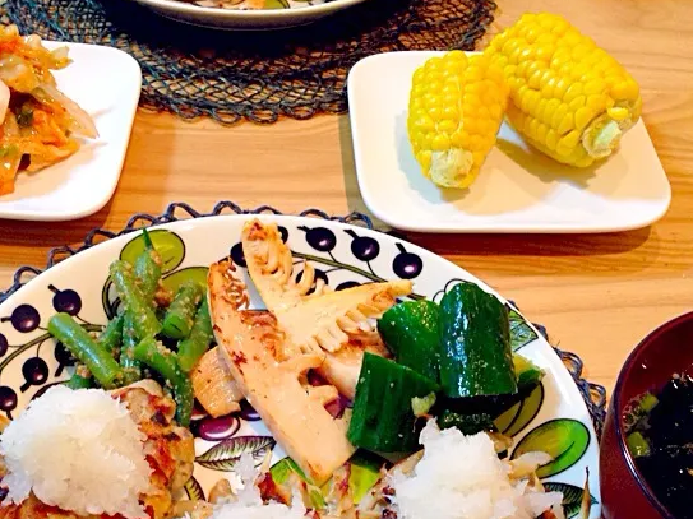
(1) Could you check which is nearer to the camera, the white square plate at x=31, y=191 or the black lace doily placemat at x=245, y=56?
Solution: The white square plate
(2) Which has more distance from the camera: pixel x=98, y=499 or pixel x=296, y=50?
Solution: Pixel x=296, y=50
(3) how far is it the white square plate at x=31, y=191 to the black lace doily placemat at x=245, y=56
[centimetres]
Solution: About 16.0 cm
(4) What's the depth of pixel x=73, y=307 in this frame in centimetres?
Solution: About 48.5 cm
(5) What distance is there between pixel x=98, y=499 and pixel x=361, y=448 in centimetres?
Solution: About 11.2 cm
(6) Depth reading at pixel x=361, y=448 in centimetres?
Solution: About 46.6 cm
